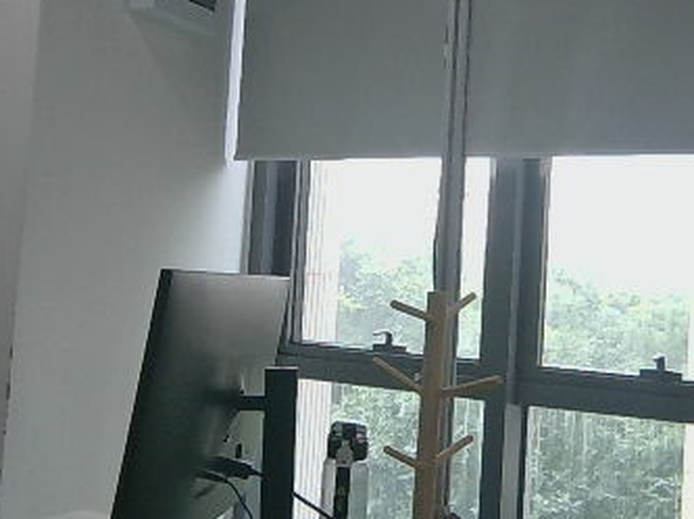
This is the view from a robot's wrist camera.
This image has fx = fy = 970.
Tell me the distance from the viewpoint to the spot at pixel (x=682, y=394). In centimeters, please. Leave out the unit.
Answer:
259.0
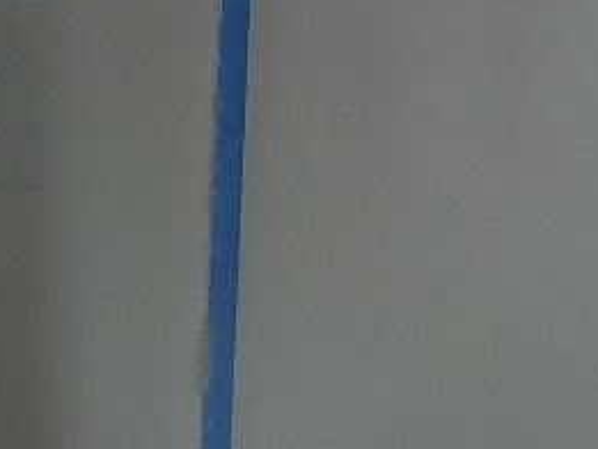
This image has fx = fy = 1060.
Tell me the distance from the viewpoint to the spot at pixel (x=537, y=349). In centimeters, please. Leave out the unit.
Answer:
35.9
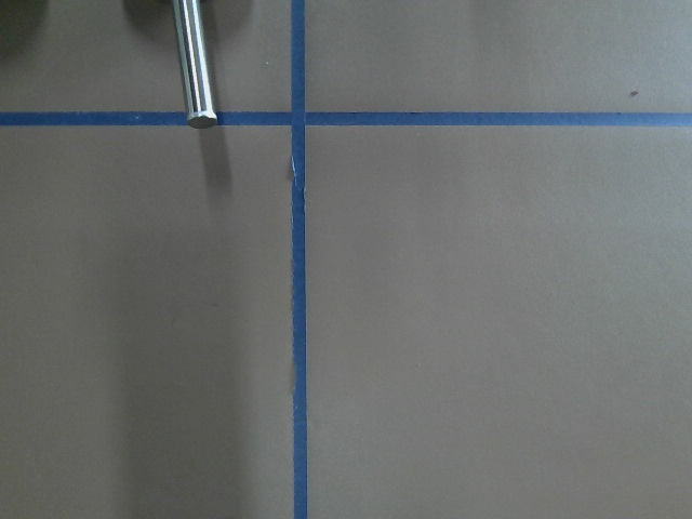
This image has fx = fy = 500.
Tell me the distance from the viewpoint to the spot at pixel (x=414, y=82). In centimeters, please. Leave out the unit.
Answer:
37.3
